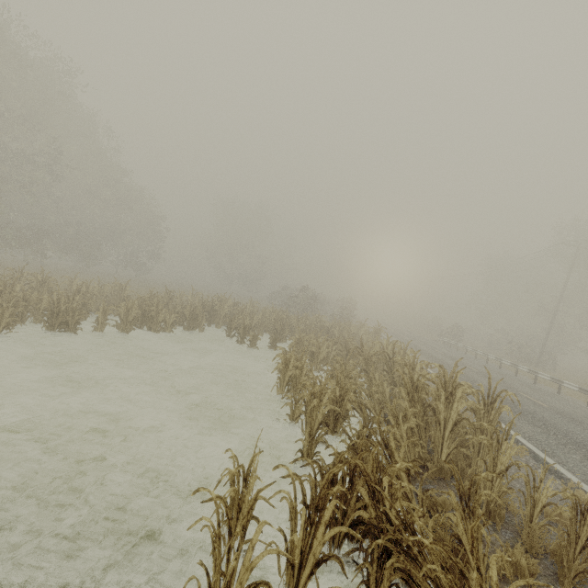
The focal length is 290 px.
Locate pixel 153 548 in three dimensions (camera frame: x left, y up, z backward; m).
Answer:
(1.84, -3.35, -3.86)

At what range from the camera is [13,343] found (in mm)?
9750

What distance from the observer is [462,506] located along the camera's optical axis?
130 inches

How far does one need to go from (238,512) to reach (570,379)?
30489mm

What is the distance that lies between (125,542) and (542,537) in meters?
5.67

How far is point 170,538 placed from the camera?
4.05 m

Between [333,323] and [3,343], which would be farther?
[333,323]

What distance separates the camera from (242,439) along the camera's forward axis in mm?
6938

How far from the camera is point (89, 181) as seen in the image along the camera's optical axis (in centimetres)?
2814

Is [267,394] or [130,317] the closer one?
[267,394]

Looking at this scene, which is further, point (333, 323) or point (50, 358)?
point (333, 323)

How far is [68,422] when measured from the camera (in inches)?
246

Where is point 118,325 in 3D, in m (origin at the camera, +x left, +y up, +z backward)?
(7.42, -1.34, -12.41)

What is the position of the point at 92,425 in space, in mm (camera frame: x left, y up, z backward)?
(4317, -2822, -6293)

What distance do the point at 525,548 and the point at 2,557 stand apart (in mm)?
6601

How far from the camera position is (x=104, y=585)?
3.32m

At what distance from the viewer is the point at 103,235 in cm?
3069

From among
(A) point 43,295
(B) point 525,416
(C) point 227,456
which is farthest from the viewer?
(A) point 43,295

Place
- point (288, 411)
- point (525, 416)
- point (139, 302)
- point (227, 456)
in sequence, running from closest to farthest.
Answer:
point (227, 456)
point (288, 411)
point (525, 416)
point (139, 302)

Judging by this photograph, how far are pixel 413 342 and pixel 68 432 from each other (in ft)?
91.2
